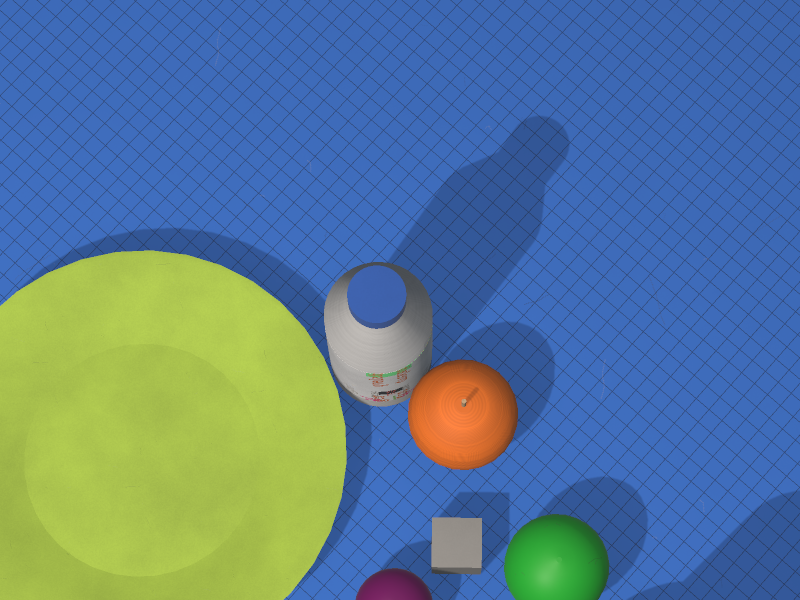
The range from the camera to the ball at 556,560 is one hundred thirty-eight centimetres.
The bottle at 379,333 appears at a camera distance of one hundred thirty-four centimetres.
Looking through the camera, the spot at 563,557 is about one hundred thirty-eight centimetres away.
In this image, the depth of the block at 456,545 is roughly one hundred forty-two centimetres.
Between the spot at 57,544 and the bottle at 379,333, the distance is twenty-four centimetres.
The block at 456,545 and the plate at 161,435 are eighteen centimetres apart.
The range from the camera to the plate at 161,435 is one hundred forty-six centimetres.
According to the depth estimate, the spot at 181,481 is one hundred forty-five centimetres from the camera.
